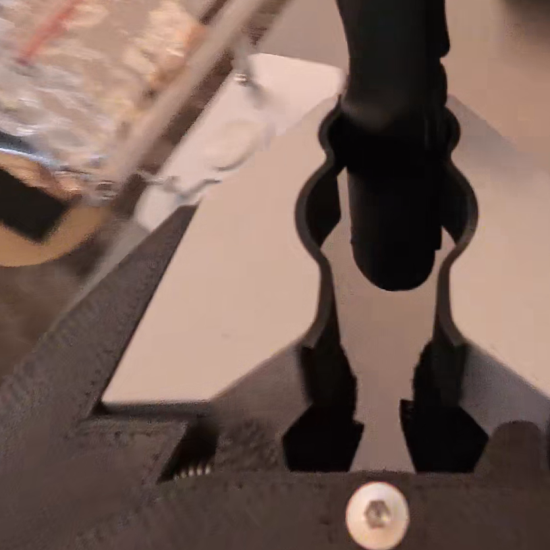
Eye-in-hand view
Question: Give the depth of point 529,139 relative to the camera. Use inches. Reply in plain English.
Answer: Point 529,139 sits 13.6 in from the camera.

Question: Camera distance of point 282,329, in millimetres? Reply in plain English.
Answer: The depth of point 282,329 is 78 mm.

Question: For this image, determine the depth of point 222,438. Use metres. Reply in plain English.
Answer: Point 222,438 sits 0.069 m from the camera.

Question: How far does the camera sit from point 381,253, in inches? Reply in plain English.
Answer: The depth of point 381,253 is 4.7 in.

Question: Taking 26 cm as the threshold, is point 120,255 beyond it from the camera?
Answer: Yes

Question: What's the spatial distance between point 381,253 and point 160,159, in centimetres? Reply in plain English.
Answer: The estimated distance from point 160,159 to point 381,253 is 63.2 cm.

